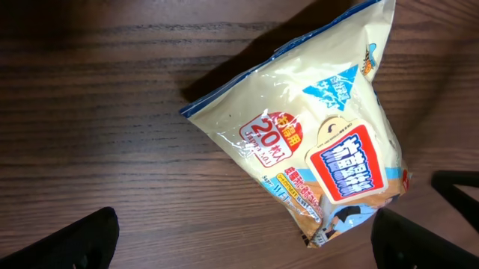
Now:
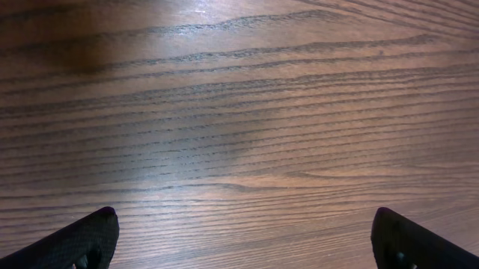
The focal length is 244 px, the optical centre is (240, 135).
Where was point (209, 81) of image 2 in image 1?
[225, 53]
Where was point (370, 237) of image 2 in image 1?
on the gripper
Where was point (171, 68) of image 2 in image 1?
[189, 36]
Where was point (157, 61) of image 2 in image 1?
[176, 28]
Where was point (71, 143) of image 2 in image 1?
[80, 110]
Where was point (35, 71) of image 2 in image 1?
[46, 28]
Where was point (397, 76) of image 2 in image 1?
[399, 61]
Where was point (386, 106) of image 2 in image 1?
[386, 90]
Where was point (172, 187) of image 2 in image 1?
[180, 160]
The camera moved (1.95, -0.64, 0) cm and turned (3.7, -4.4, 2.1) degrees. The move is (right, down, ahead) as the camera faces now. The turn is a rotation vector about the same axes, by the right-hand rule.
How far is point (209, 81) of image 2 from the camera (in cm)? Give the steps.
Match in image 1: (225, 53)
Lens distortion: small
With the camera's turn undone = (225, 53) rotated by (-3.7, 4.4, -2.1) degrees = (241, 71)
Parallax in x = 241 − 209 = 32 px
Pixels from centre = 241 − 240 = 1 px
Depth = (focal length × move right − pixels from centre × move ahead) / parallax = (244 × 1.95 − 1 × 0) / 32 = (475.8 − 0) / 32 = 475.8 / 32 = 14.9 cm
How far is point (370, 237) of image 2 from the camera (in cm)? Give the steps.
Match in image 1: it moves with the camera, so can't triangulate
Estimated depth ≈ 8.8 cm
